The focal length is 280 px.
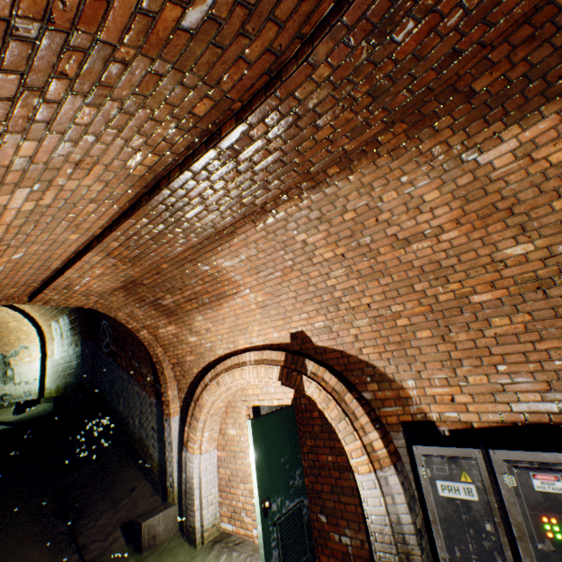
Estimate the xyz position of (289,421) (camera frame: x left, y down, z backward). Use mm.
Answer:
(-128, 2155, -4324)

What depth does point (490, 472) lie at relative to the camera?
260 centimetres

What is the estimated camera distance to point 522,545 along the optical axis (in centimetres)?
227

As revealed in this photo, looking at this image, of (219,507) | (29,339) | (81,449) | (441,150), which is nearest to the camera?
(441,150)

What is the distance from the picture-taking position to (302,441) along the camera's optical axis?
14.3ft

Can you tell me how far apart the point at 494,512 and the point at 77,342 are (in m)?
12.2

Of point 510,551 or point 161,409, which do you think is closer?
point 510,551

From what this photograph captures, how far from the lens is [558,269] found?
243 centimetres

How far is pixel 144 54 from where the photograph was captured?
4.10 ft

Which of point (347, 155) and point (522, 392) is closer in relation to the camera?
point (347, 155)

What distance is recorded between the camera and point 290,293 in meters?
3.96

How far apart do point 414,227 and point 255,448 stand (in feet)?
10.9

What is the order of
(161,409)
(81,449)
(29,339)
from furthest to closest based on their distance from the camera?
(29,339), (81,449), (161,409)

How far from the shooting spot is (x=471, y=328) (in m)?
2.98

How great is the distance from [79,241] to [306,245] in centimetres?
255

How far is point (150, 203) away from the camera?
2.48 meters

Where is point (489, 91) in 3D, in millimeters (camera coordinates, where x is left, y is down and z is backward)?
(-1379, -1251, -1857)

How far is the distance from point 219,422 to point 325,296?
3.54 meters

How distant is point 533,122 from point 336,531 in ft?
16.5

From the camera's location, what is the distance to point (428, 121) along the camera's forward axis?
81.6 inches

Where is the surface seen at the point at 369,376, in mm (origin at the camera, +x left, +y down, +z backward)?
(-1153, 1244, -3670)

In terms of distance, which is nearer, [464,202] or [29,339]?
[464,202]

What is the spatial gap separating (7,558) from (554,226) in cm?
880
